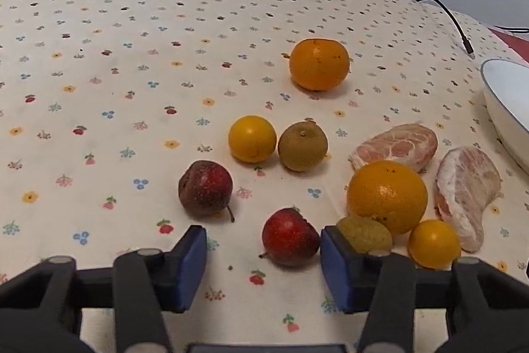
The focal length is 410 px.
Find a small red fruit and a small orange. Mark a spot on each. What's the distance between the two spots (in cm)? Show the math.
Small red fruit: at (290, 237), depth ≈ 16.1 cm
Small orange: at (433, 242), depth ≈ 17.7 cm
Offset in the image plane ≈ 7.0 cm
Depth offset = 17.7 - 16.1 = 1.6 cm
Distance = √(offset in the image plane² + depth offset²) = √(7.0² + 1.6²) = 7.2 cm
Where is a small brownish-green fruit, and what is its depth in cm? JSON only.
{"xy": [364, 234], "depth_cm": 16.5}
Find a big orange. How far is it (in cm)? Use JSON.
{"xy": [386, 195], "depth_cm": 17.9}
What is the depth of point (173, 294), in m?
0.101
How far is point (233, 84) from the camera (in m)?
0.277
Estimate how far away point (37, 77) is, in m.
0.235
